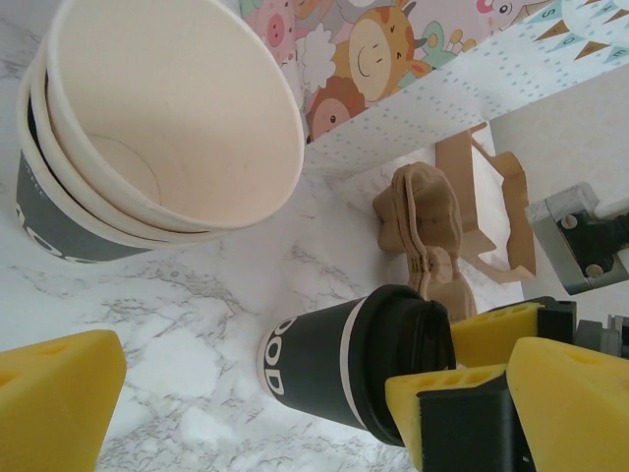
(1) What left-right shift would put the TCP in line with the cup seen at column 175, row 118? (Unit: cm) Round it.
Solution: 7 cm left
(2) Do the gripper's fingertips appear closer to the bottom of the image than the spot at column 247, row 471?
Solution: no
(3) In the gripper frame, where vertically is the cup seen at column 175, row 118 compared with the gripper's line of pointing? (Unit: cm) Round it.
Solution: 3 cm up
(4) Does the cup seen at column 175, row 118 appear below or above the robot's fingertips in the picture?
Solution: above
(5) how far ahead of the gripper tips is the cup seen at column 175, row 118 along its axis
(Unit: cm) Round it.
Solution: 12 cm
